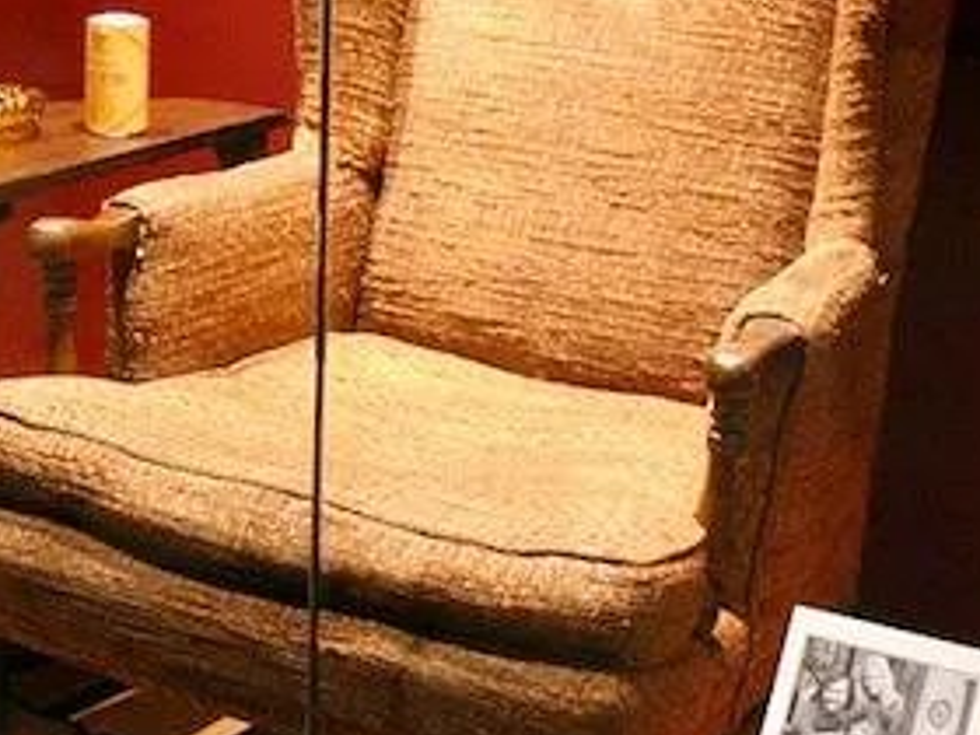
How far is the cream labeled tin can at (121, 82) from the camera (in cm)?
248.2
